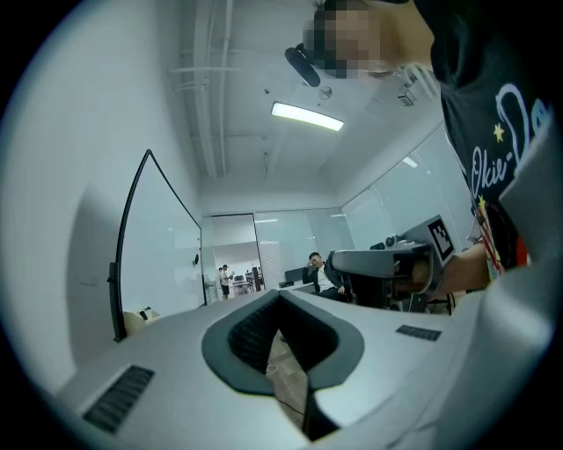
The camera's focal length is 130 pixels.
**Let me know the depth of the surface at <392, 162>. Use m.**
2.17 metres

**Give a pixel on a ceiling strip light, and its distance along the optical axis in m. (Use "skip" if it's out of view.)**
<306, 117>, 1.52 metres

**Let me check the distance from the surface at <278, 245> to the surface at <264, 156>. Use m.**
2.07 metres

